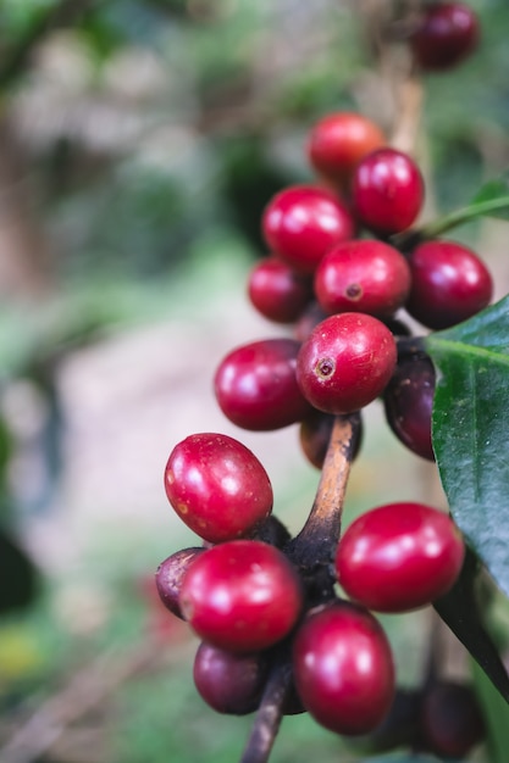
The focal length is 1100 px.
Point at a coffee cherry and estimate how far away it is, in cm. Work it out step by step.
Position in the image: (343, 668)
Edges: (330, 605), (357, 734)
Apparent size = √((357 - 330)² + (734 - 605)²) = 132 px
Actual size ≈ 1.6 cm
Depth = focal length × actual size / apparent size = 1100 × 1.6 / 132 = 13.3 cm
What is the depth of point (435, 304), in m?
0.187
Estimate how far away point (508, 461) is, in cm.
15.7
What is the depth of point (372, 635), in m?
0.131
